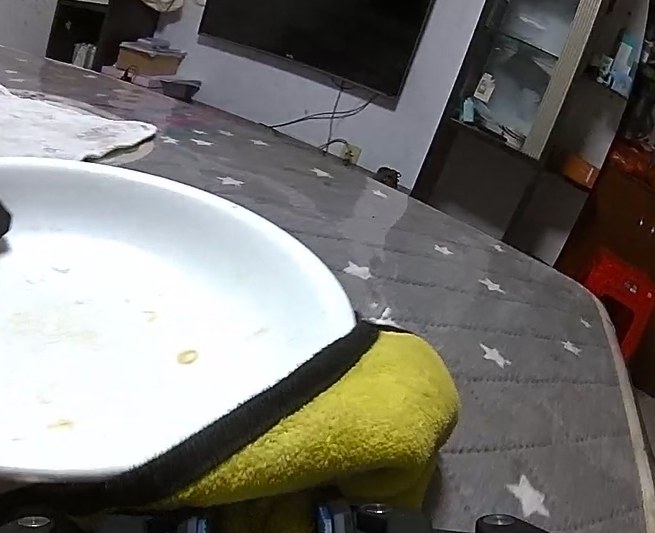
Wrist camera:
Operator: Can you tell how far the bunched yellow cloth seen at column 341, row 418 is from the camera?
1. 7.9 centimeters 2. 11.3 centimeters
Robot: 2
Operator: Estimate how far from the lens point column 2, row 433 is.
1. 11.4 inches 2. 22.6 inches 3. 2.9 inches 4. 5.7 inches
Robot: 4
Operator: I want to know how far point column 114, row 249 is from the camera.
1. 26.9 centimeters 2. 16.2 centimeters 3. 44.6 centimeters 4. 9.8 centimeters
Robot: 1
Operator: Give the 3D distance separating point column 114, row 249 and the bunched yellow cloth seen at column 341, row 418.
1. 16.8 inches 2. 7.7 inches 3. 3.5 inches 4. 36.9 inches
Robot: 2
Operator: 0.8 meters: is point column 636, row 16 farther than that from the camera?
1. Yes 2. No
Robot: 1
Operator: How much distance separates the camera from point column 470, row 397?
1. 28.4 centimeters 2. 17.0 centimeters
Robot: 1
